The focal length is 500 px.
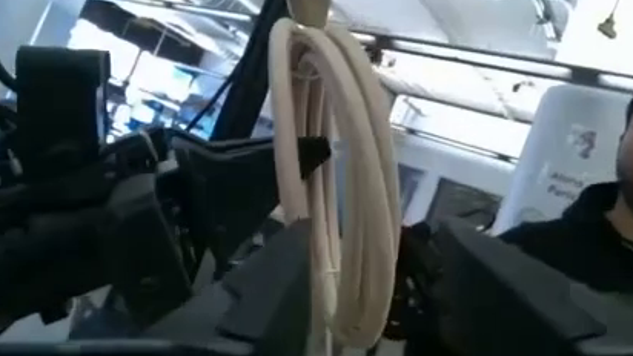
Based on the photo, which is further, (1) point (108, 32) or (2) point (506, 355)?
(1) point (108, 32)

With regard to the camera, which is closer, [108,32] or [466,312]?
[466,312]

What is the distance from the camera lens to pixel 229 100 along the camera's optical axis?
21.28 inches

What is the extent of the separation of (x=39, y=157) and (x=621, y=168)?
0.935 metres

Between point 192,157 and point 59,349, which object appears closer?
point 59,349

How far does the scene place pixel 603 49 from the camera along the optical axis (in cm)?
351.2

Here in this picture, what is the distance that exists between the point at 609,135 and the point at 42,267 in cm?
356.3

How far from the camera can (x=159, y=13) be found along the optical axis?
17.578 feet

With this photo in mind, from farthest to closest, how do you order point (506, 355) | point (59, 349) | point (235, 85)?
1. point (235, 85)
2. point (506, 355)
3. point (59, 349)

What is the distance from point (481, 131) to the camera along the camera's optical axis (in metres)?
4.709

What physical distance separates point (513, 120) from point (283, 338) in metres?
4.860

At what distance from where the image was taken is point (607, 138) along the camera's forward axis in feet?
10.299

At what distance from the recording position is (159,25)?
545.2 centimetres

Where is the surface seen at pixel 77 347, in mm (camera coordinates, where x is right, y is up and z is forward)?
(-17, -12, 37)

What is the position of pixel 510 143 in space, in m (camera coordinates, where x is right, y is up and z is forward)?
(1.783, 0.321, 4.505)

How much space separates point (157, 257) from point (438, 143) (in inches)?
196.63

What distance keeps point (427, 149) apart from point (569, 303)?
16.705ft

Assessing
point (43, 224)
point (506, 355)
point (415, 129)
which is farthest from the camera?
point (415, 129)

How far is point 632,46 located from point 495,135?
56.38 inches

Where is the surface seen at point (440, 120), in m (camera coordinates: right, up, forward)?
(1.262, 0.593, 5.026)

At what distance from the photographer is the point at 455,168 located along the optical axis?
4796 millimetres

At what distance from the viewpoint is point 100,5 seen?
5323mm

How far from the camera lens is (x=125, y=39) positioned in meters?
5.374
